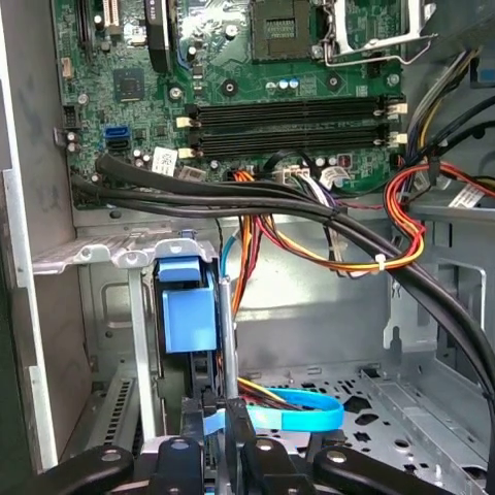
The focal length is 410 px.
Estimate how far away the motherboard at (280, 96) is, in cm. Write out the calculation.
Actual span ≈ 24.2 cm
Opposite edges: (61, 96), (401, 96)
Span in pixels = 401 - 61 = 340 px
Depth = focal length × actual span / span in pixels = 410 × 24.2 / 340 = 29.2 cm
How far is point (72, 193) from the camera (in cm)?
29.1
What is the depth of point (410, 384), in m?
0.313
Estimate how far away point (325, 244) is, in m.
0.328
